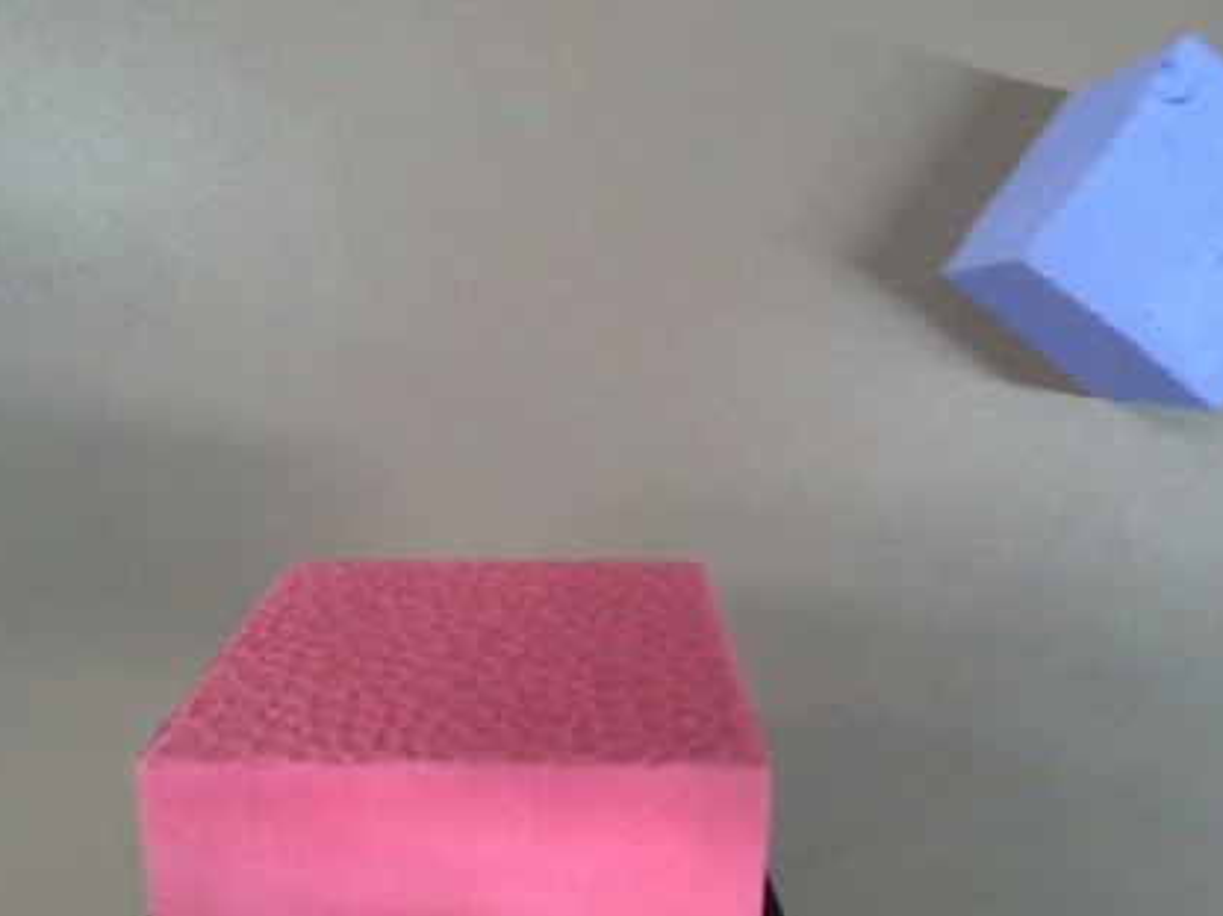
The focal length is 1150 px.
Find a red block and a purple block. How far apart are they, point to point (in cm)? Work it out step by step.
Red block: at (461, 793), depth ~ 11.1 cm
Purple block: at (1174, 219), depth ~ 25.6 cm
Offset in the image plane ~ 17.3 cm
Depth offset = 25.6 - 11.1 = 14.5 cm
Distance = sqrt(offset in the image plane**2 + depth offset**2) = sqrt(17.3**2 + 14.5**2) = 22.6 cm
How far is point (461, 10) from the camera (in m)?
0.31
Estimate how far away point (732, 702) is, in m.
0.12
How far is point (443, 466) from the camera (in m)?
0.32
